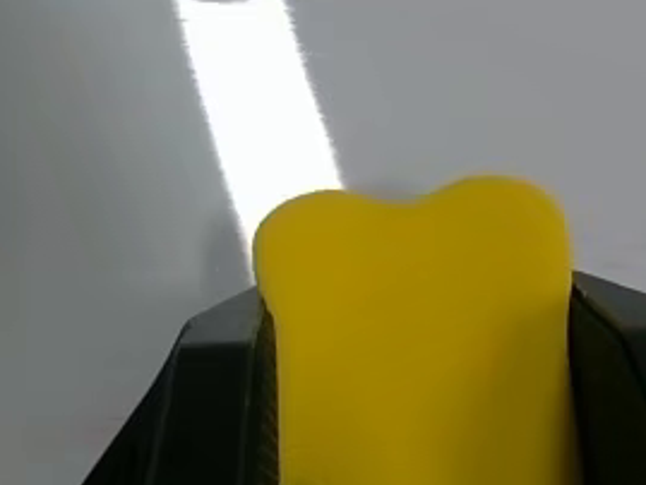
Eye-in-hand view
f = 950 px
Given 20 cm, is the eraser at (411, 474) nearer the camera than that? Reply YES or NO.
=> YES
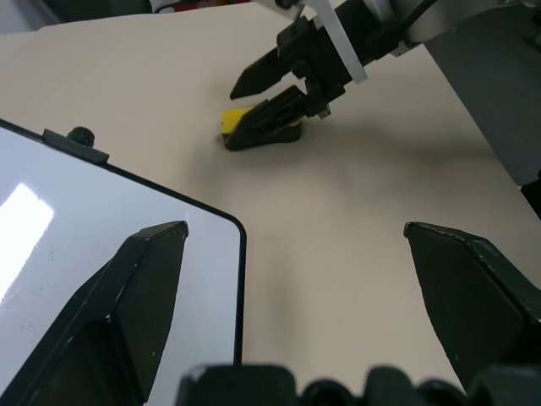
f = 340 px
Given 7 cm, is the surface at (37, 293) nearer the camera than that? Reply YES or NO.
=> NO
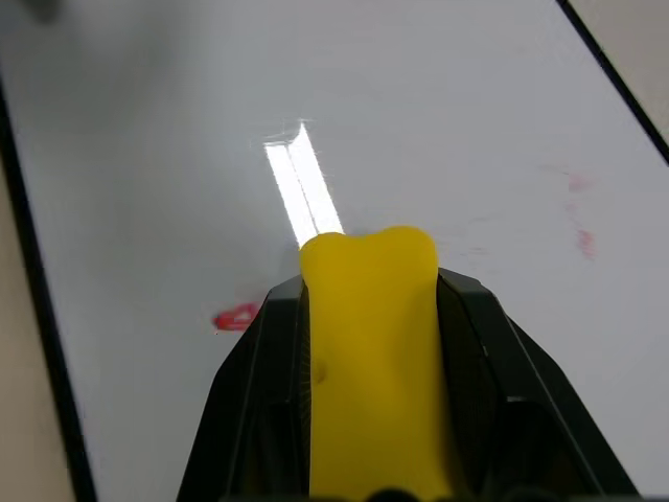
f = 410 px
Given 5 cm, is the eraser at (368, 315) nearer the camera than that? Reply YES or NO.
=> NO
